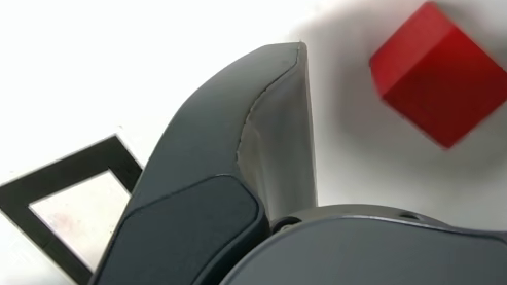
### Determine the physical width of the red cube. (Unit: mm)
53

